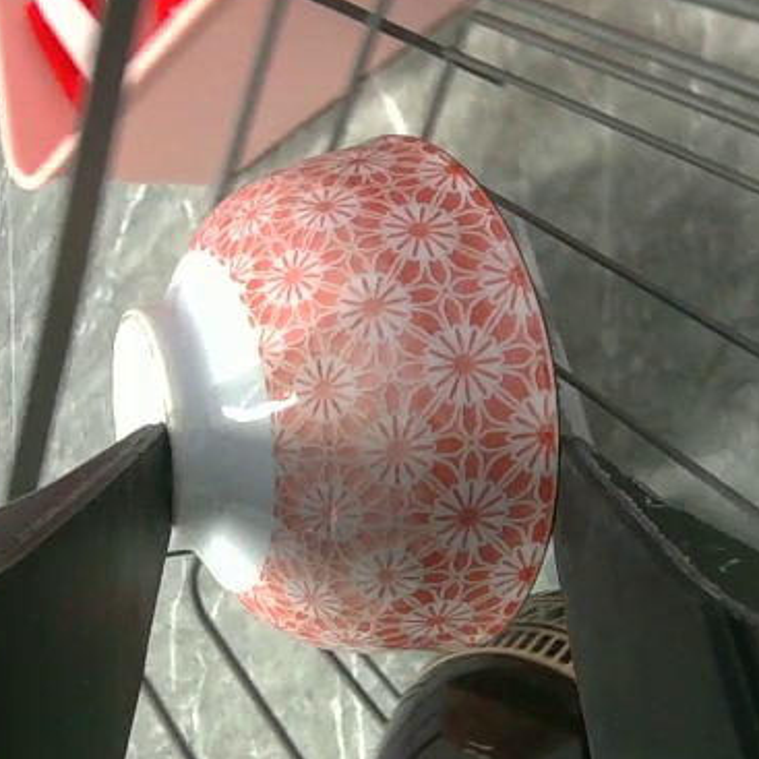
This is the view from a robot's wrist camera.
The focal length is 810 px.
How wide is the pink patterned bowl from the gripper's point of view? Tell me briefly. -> Just about 6.5 centimetres.
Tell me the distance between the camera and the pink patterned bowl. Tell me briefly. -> 12.5 centimetres.
